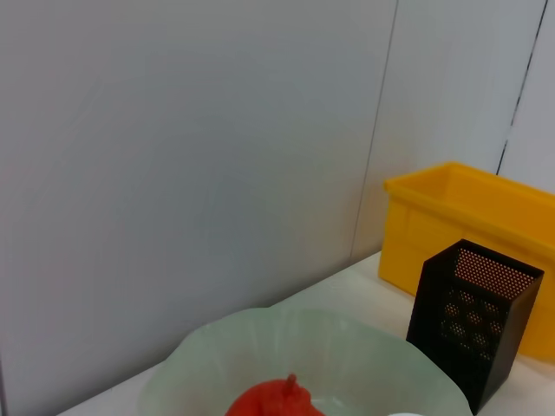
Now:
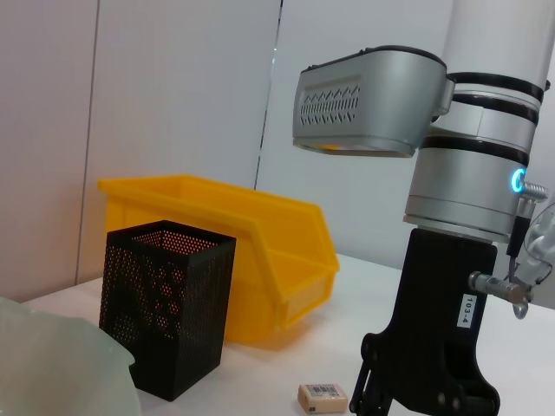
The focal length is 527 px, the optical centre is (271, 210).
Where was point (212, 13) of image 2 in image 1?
out of view
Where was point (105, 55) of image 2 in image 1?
[394, 55]
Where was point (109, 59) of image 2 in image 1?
[397, 58]
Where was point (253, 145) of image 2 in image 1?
[509, 108]
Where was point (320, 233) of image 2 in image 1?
out of view
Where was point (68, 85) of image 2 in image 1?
[363, 92]
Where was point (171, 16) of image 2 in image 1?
out of view
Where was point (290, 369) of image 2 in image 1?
out of view
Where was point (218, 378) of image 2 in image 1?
[510, 394]
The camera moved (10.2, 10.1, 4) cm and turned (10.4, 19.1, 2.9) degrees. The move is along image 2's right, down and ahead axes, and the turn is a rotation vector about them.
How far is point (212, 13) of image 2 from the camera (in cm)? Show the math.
Match in image 1: out of view, so can't triangulate
Depth ~ 71.2 cm
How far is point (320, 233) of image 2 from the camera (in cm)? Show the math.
Match in image 1: out of view, so can't triangulate
Depth ~ 56.6 cm
